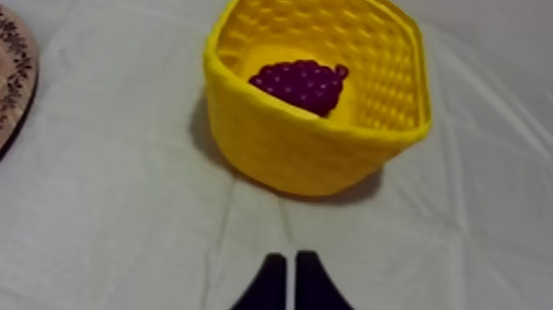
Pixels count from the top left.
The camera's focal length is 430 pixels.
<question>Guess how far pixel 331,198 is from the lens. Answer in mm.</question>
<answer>Approx. 373 mm.</answer>
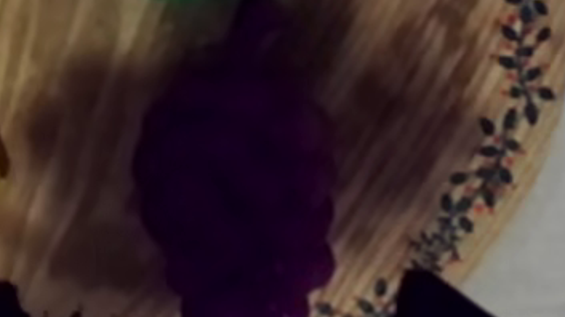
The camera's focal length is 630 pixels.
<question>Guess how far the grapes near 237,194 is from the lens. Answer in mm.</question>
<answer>Approx. 179 mm.</answer>
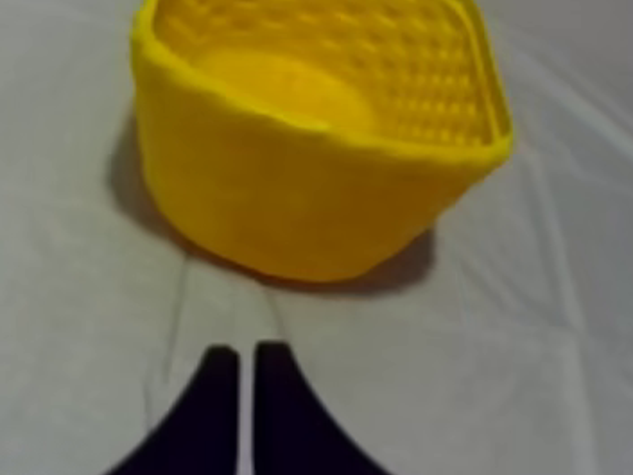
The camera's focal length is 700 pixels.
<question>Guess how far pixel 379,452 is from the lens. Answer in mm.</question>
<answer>Approx. 303 mm.</answer>
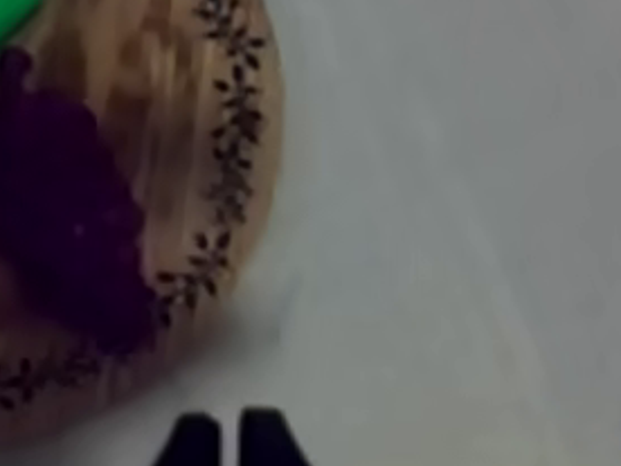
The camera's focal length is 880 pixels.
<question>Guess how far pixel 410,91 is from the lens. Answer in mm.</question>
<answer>Approx. 441 mm.</answer>
